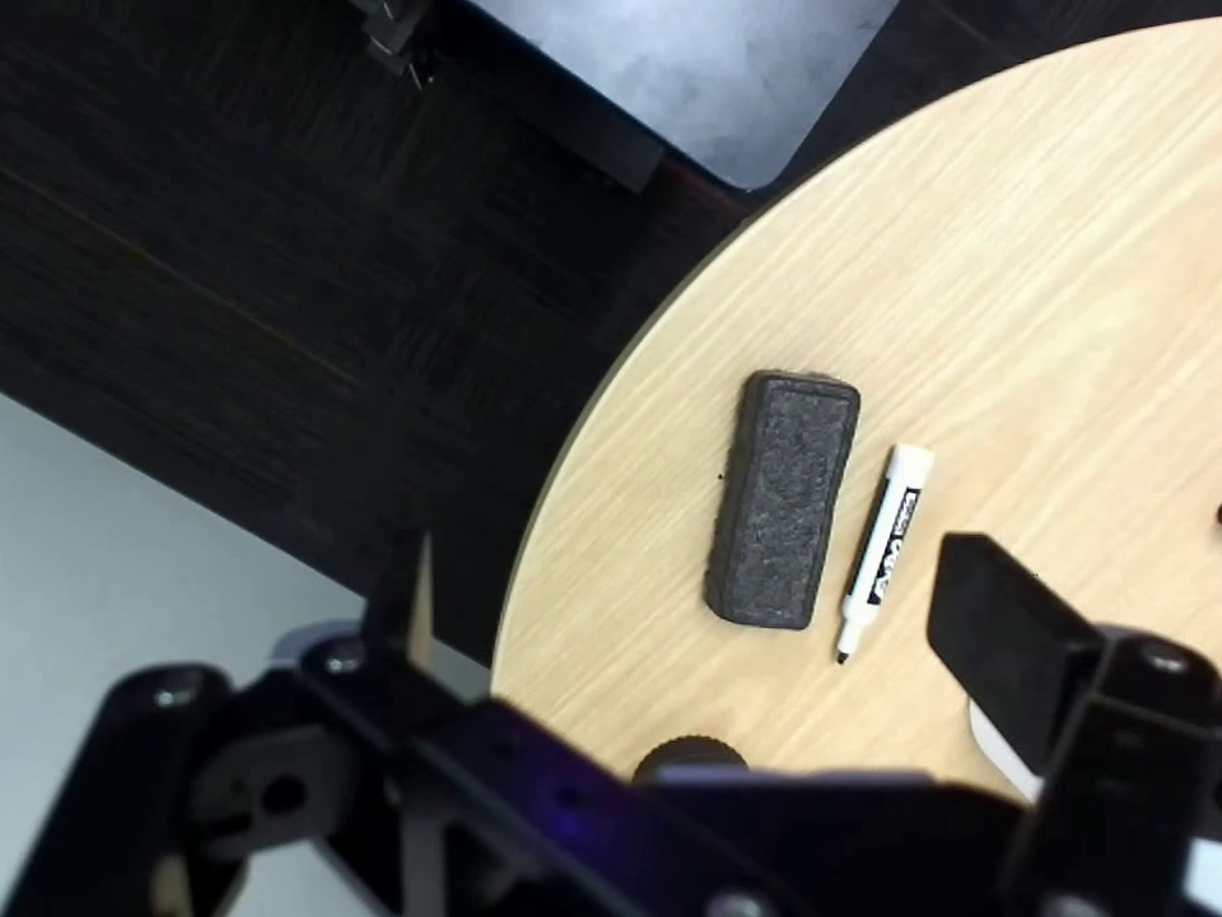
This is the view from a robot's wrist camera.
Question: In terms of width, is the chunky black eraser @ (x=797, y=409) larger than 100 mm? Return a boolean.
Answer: false

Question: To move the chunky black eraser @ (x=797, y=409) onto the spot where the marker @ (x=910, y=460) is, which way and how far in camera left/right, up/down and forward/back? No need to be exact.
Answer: right: 62 mm, down: 24 mm, forward: 21 mm

